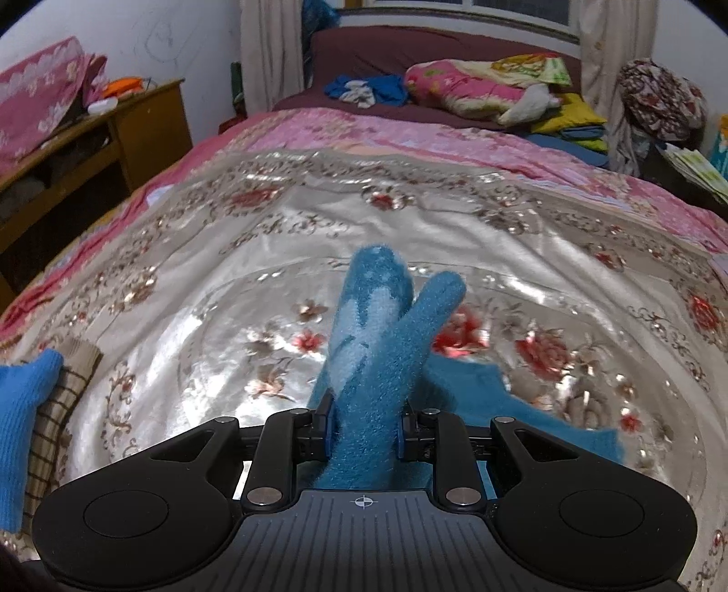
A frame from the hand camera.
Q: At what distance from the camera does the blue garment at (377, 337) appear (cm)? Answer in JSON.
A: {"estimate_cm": 13.6}
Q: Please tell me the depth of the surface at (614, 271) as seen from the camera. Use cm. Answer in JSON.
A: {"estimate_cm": 47.1}
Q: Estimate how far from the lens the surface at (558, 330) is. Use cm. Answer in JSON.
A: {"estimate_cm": 39.5}
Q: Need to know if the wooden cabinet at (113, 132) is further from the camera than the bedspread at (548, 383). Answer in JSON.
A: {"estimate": true}
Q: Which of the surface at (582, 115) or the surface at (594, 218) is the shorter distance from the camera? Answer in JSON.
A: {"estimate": "surface at (594, 218)"}
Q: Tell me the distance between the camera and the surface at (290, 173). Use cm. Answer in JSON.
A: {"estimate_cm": 69.3}
